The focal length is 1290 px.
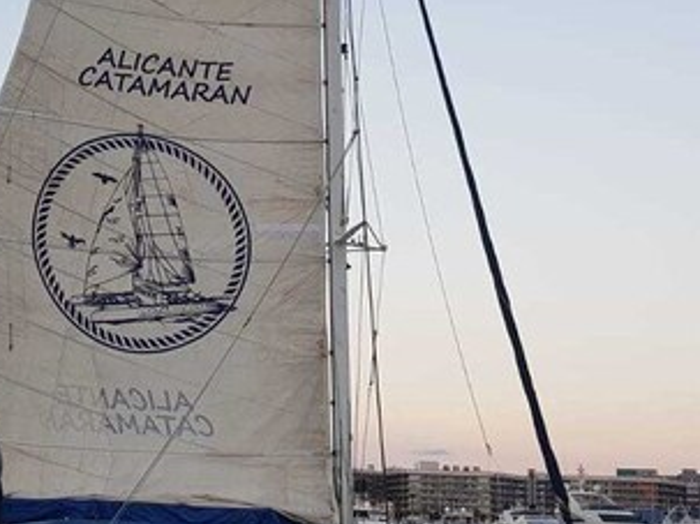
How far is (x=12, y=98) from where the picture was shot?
1762 cm

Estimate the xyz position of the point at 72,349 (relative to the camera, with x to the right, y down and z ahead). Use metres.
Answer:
(-3.84, 1.21, 17.54)

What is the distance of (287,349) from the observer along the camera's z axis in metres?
18.3

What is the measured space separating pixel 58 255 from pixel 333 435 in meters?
4.63

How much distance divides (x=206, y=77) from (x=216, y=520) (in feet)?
20.5

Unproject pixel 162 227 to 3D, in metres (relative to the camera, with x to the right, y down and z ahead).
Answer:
(-2.67, -0.50, 18.12)

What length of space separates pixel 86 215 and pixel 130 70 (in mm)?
2194

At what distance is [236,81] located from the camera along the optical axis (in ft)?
60.9

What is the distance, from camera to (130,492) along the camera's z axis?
56.4 ft

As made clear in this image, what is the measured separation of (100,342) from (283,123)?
4123 millimetres

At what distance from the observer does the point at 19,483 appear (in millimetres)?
16823

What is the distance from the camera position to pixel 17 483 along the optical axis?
16804 mm

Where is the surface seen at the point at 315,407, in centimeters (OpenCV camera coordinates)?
(-51, 202, 1817)

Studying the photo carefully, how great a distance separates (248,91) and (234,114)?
0.41m

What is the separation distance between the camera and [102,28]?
1803 centimetres

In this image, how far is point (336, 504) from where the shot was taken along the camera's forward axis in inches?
716

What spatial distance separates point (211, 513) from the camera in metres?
17.3

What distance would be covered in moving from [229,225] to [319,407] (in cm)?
287
